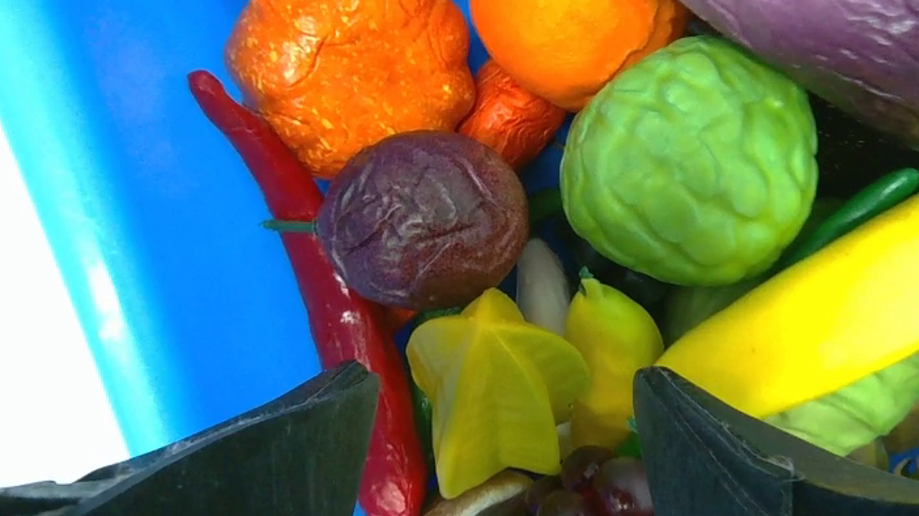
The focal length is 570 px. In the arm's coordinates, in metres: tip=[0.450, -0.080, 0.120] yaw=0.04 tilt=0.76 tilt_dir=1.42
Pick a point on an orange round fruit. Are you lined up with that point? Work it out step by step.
Orange round fruit: pixel (564, 39)
Where the gripper would land, going straight down: (495, 363)
Error right in the picture ≈ 0.022 m
Error up in the picture ≈ 0.093 m
Picture right, in the arm's axes = (cos(yaw), sin(yaw)) = (cos(0.04), sin(0.04)) = (0.999, 0.040)
Picture up, in the arm's axes = (-sin(yaw), cos(yaw)) = (-0.040, 0.999)
Move = error right × picture right + error up × picture up = 0.022 × (0.999, 0.040) + 0.093 × (-0.040, 0.999) = (0.018, 0.094) m
Target = tip + move = (0.450, -0.080) + (0.018, 0.094) = (0.468, 0.014) m
Length of the move = √(0.018² + 0.094²) = 0.096 m
Lined up (within 0.02 m)? 0.096 ≥ 0.02, so no
